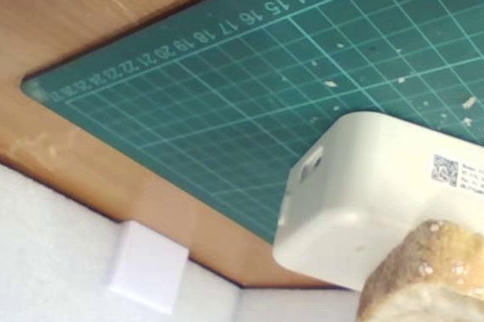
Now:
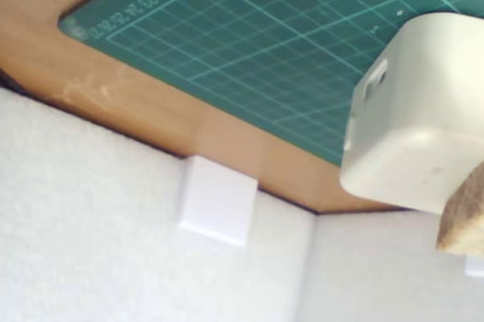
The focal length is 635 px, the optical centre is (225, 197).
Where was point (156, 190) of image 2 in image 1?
[89, 252]
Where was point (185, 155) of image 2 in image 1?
[121, 220]
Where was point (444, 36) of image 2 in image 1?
[373, 131]
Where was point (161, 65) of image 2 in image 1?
[113, 132]
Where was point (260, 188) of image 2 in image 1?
[190, 258]
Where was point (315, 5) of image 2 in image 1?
[264, 94]
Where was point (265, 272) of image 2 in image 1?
out of view
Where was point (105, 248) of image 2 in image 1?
[32, 306]
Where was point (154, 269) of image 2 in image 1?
out of view
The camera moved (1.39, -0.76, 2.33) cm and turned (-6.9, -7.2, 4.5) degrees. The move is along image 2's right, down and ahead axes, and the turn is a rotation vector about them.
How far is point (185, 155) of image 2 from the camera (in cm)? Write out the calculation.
Same point in image 1: (121, 220)
Lens distortion: small
Corrected for the turn = (121, 220) rotated by (6.9, 7.2, -4.5) degrees = (201, 148)
Disparity in x = 201 − 185 = 16 px
Pixels from centre = 201 − 225 = -24 px
Depth = (focal length × move right − pixels from centre × move ahead) / disparity = (635 × 1.39 − (-24) × 2.33) / 16 = (882.65 − (-55.92)) / 16 = 938.57 / 16 = 58.7 cm
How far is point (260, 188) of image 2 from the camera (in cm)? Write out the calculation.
Same point in image 1: (190, 258)
Lens distortion: small
Corrected for the turn = (190, 258) rotated by (6.9, 7.2, -4.5) degrees = (272, 181)
Disparity in x = 272 − 260 = 12 px
Pixels from centre = 272 − 225 = 47 px
Depth = (focal length × move right − pixels from centre × move ahead) / disparity = (635 × 1.39 − 47 × 2.33) / 12 = (882.65 − 109.51) / 12 = 773.14 / 12 = 64.4 cm
